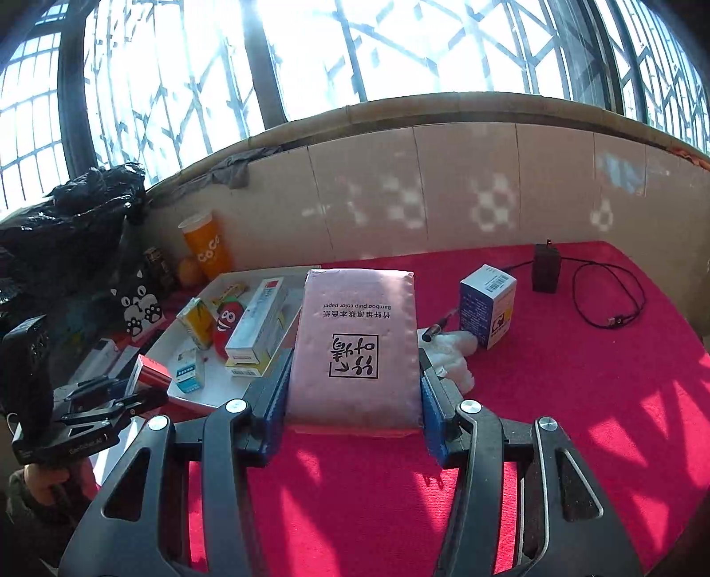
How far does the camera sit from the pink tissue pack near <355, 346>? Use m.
0.103 m
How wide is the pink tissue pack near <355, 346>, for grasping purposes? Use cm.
4.7 cm
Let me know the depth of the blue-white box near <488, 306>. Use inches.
10.5 in
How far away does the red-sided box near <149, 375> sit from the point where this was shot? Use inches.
7.1 in
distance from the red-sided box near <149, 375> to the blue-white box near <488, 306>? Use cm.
33.7 cm
